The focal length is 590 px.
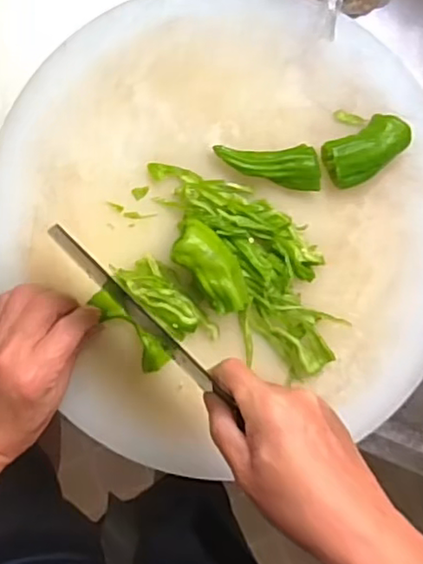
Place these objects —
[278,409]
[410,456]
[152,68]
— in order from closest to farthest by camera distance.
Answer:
[278,409]
[152,68]
[410,456]

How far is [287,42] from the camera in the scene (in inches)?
19.80

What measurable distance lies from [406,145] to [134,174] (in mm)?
230

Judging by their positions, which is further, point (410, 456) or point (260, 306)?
point (410, 456)

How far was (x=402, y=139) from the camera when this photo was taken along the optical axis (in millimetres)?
511

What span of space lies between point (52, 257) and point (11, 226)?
4.2cm

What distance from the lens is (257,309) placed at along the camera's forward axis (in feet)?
1.68

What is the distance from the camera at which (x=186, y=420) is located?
0.51 metres

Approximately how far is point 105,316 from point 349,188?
0.23 m

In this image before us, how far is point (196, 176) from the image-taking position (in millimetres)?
488

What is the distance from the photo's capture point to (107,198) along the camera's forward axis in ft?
1.57

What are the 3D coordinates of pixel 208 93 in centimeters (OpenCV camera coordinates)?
(-0.2, -16.1, 49.0)

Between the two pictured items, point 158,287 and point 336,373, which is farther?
point 336,373

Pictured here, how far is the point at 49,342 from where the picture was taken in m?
0.42

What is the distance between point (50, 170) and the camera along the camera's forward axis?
46.2cm

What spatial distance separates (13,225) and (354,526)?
306mm

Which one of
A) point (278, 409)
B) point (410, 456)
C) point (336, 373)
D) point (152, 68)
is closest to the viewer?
point (278, 409)

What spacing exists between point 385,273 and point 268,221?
11.9 cm

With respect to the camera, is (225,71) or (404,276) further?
(404,276)

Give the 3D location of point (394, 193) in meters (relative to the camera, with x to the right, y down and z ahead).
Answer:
(0.156, -0.081, 0.543)

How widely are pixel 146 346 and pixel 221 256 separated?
94 mm

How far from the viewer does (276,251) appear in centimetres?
50.5

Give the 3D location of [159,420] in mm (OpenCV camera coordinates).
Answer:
(-45, 107, 503)
